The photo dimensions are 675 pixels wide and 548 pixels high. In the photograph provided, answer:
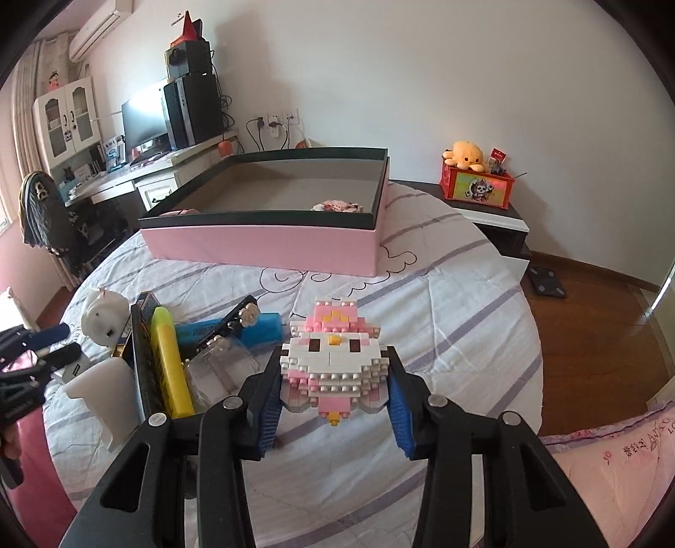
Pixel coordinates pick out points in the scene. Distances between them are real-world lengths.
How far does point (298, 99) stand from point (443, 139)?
0.752m

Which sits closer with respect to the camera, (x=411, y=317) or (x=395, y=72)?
(x=411, y=317)

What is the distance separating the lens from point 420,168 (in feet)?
3.882

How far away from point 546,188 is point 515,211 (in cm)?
38.2

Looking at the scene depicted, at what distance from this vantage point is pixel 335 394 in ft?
0.293

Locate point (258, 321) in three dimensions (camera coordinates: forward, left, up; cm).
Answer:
(17.6, 5.1, -2.3)

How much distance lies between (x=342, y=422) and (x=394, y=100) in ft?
4.320

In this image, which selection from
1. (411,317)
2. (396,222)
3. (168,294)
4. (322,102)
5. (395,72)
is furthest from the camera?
(322,102)

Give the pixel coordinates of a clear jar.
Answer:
(220, 366)

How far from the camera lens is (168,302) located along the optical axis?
218 millimetres

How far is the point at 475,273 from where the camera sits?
215mm

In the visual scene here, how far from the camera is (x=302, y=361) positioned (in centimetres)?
9.3

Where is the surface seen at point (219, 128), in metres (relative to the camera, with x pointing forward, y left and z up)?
(1.095, 0.602, 0.849)

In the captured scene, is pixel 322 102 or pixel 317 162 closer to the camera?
pixel 317 162

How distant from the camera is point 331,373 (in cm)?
8.9

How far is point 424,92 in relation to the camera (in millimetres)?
907

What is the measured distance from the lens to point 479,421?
67mm

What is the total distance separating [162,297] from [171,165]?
0.938 m

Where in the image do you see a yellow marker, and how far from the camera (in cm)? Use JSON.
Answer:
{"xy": [170, 362], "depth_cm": 13.3}
